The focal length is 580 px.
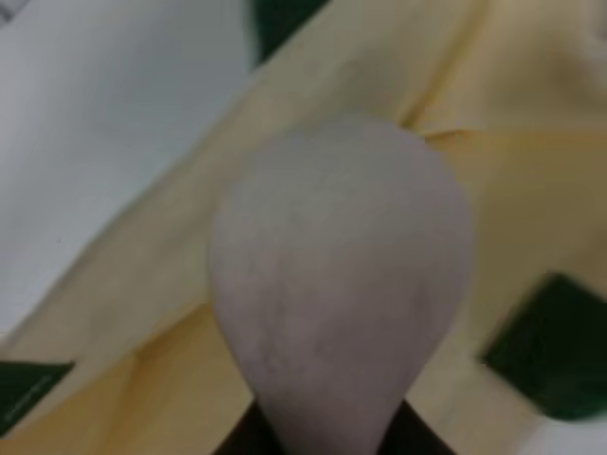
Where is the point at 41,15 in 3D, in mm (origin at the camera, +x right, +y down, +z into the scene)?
(-264, -212, 582)

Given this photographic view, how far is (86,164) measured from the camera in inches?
18.93

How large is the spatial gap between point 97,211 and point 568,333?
34.5 centimetres

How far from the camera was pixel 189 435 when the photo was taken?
0.36 metres

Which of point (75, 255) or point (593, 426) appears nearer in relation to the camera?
point (593, 426)

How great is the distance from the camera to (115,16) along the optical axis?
54.4 cm

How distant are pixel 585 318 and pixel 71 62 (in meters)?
0.47

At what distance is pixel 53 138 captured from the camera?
1.660ft

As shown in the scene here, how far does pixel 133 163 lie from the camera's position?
46.4 cm

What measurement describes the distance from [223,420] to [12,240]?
0.24 meters

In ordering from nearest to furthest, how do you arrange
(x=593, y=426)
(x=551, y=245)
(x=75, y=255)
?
(x=593, y=426) → (x=551, y=245) → (x=75, y=255)

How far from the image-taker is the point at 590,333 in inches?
12.46

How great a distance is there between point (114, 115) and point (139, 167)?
65 millimetres

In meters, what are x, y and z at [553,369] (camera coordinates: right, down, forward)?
(0.134, 0.076, 0.316)

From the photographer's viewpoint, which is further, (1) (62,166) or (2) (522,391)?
(1) (62,166)

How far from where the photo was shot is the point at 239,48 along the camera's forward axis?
47.4 cm

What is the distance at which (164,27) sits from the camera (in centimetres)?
51.5

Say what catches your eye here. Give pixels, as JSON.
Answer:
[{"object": "bag cloth", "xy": [493, 189]}]
